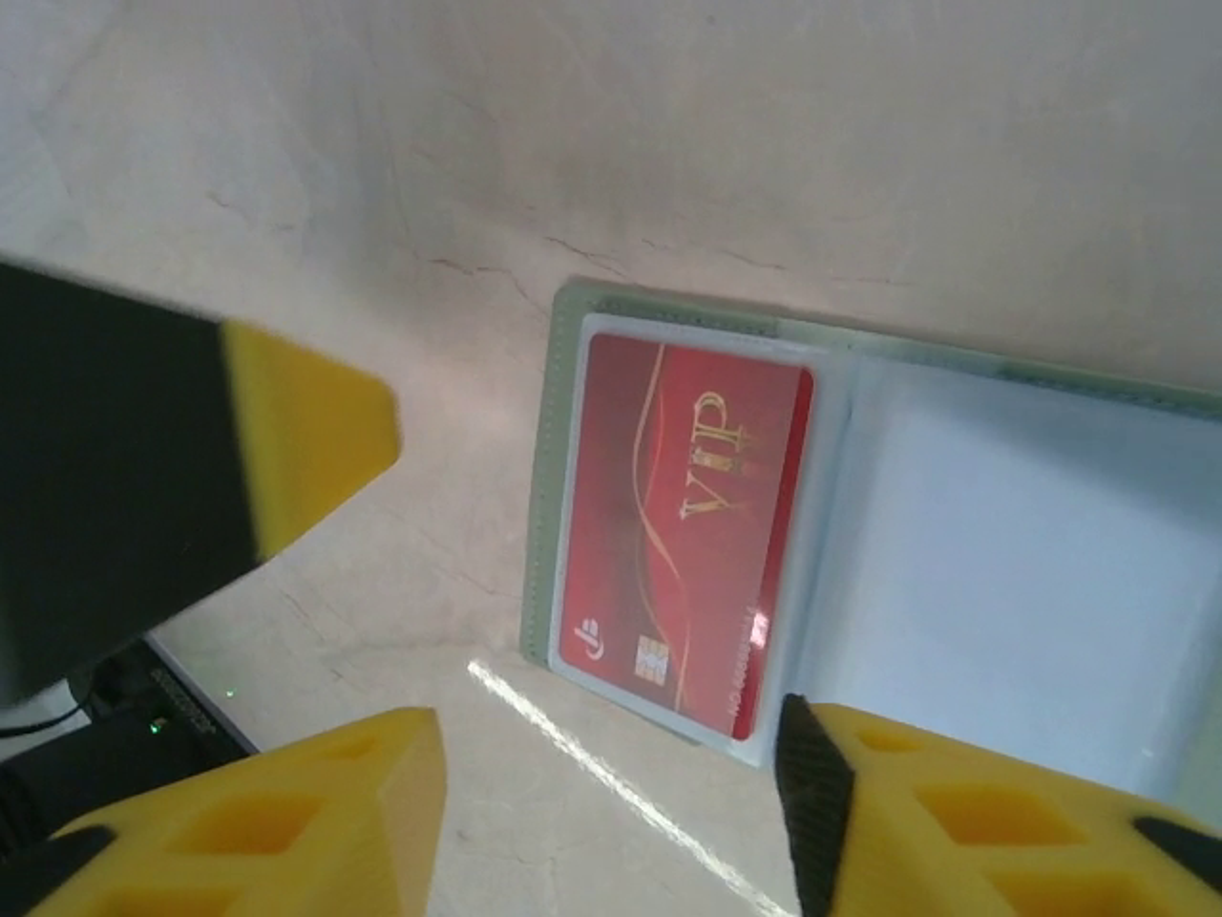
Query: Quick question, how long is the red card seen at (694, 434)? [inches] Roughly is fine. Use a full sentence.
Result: The object referred to as the red card seen at (694, 434) is roughly 3 in long.
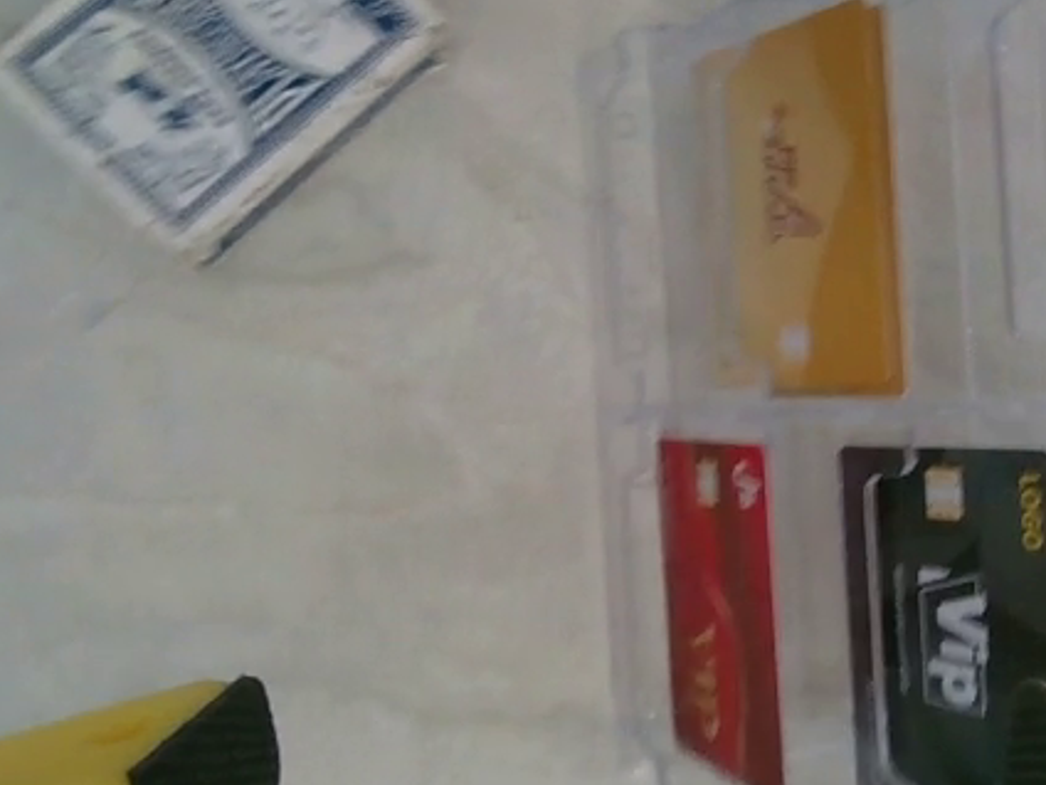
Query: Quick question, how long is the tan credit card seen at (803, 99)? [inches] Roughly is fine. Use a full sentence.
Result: The object referred to as the tan credit card seen at (803, 99) is roughly 3 in long.
